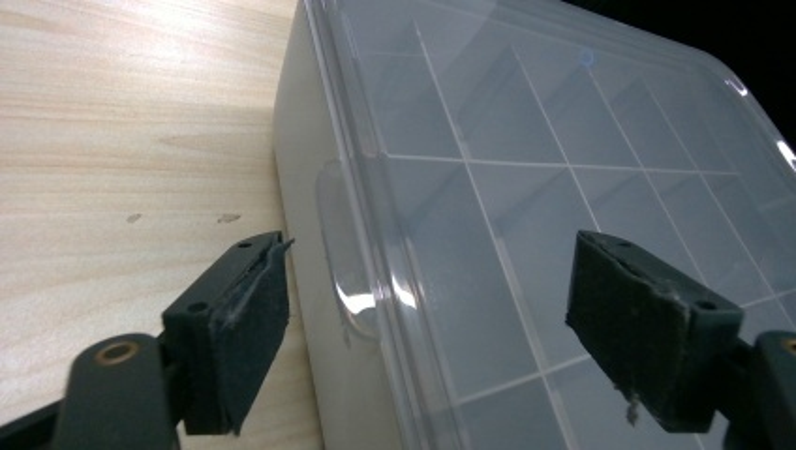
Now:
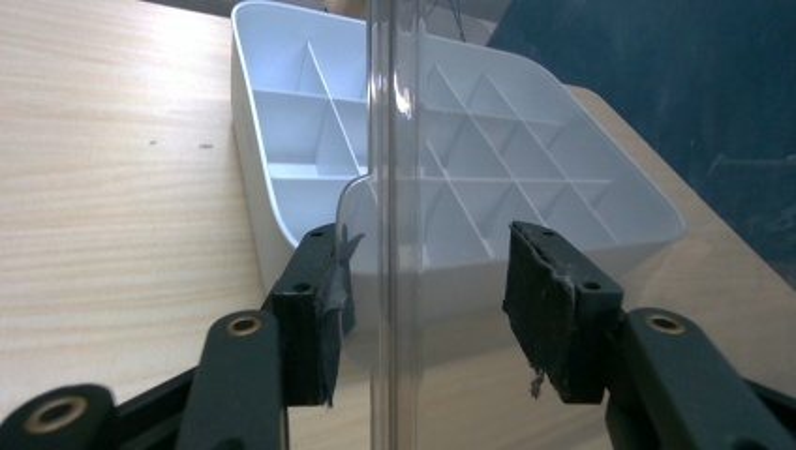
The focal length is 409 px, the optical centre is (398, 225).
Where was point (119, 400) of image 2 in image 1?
out of view
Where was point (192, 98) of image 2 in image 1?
[202, 107]
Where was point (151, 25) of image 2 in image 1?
out of view
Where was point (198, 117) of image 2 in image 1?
[213, 149]
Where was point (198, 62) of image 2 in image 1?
[209, 28]
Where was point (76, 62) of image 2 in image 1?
out of view
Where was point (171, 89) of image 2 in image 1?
[165, 87]
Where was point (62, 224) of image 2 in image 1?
out of view
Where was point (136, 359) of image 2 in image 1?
out of view
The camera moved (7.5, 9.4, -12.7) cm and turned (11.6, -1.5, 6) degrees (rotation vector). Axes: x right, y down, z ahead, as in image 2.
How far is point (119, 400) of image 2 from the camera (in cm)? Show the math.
In image 1: out of view, so can't triangulate
Estimated depth ~ 17.7 cm
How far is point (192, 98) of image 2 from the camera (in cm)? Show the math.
In image 1: (202, 107)
Lens distortion: small
With the camera's turn undone = (202, 107) rotated by (-11.6, 1.5, -6) degrees = (214, 213)
Disparity in y = 213 - 98 = 115 px
Pixels from centre = 213 - 225 = -12 px
Depth = (focal length * move down - pixels from centre * move ahead) / disparity = (409 * 9.4 - (-12) * (-12.7)) / 115 = (3844.6 - 152.4) / 115 = 3692.2 / 115 = 32.1 cm
